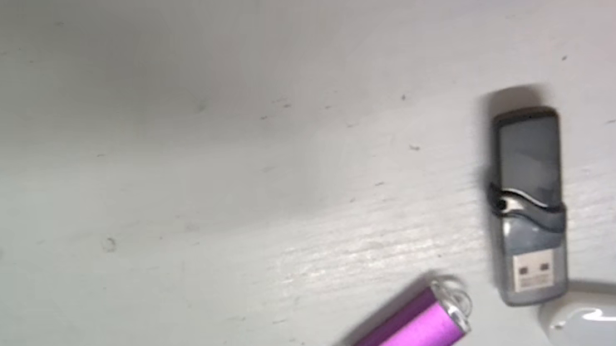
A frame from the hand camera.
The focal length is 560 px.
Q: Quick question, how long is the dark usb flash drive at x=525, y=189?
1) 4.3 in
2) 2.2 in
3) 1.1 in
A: 2
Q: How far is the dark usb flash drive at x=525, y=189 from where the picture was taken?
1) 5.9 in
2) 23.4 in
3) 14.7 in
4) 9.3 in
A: 1
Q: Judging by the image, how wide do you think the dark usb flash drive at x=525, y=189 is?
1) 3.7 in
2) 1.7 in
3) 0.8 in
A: 3
